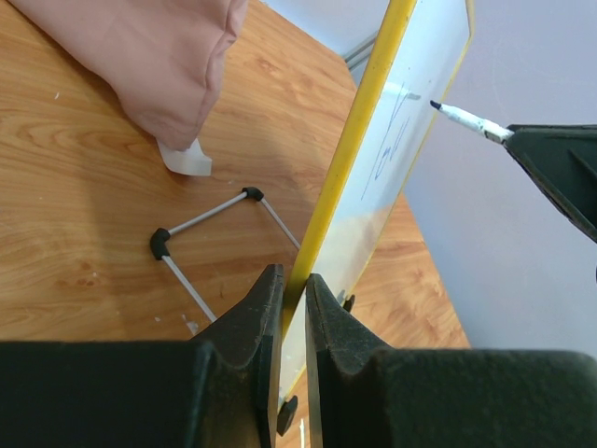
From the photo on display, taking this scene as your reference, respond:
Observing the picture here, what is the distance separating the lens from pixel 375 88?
0.360ft

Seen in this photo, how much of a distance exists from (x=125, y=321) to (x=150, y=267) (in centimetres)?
4.5

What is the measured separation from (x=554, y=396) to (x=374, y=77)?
0.093 meters

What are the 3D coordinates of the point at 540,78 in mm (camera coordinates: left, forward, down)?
(-461, 764, -276)

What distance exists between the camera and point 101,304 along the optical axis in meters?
0.247

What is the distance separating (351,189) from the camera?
0.443ft

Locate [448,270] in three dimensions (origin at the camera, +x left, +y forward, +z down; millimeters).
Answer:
(-315, 848, 97)

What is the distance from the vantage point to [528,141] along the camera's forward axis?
24.1 cm

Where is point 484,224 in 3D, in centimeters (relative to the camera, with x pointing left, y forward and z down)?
(-37.6, 81.2, 0.1)

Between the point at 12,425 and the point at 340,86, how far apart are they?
2.734 ft

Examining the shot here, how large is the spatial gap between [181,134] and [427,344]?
1.583 feet

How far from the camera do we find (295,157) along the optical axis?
1.739 ft

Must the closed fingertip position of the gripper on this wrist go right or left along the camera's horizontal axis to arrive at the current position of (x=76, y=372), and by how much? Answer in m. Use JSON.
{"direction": "left", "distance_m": 0.017}

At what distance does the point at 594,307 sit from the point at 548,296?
0.072 metres

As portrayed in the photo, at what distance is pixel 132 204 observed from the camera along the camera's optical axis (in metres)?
0.298

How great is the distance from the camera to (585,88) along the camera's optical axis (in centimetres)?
72.6

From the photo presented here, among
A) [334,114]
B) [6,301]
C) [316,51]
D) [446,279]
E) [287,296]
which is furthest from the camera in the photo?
[446,279]

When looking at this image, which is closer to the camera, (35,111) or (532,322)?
(35,111)

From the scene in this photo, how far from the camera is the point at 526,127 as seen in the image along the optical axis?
24.4 cm

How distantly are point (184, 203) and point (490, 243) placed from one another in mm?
673

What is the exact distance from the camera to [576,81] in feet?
2.410

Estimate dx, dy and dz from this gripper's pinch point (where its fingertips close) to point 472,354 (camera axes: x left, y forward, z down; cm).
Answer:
(-1.6, -11.5, -0.9)

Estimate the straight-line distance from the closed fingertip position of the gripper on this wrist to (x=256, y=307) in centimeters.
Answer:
4.9

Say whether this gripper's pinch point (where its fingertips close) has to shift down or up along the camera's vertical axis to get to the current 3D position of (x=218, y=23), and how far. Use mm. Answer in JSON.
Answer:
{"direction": "up", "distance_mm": 168}

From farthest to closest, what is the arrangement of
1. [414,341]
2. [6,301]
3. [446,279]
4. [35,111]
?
[446,279], [414,341], [35,111], [6,301]

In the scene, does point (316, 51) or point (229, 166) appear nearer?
point (229, 166)

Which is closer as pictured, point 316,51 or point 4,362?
point 4,362
